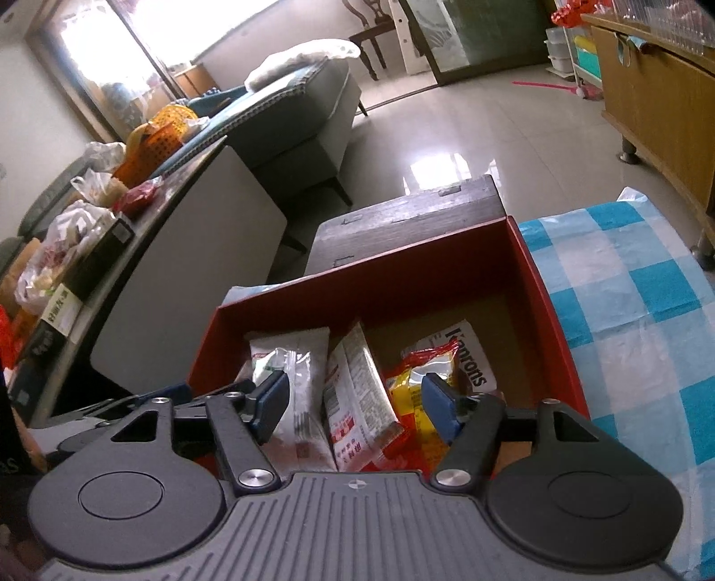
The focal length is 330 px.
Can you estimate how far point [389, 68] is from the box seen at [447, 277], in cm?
266.0 centimeters
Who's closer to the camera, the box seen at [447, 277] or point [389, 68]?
The box seen at [447, 277]
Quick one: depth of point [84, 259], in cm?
44.2 centimeters
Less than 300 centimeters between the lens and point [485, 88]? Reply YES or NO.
YES
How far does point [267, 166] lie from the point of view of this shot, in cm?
84.6 centimeters
